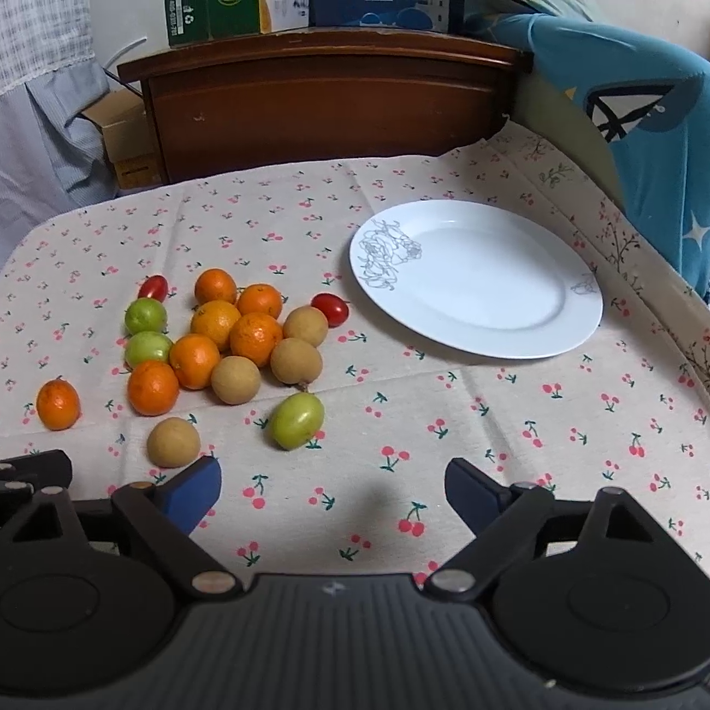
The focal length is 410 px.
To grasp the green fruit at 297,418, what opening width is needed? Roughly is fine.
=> My estimate is 3 centimetres.
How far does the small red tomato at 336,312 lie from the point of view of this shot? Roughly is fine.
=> That's 26 centimetres.
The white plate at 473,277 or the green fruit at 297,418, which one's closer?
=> The green fruit is closer.
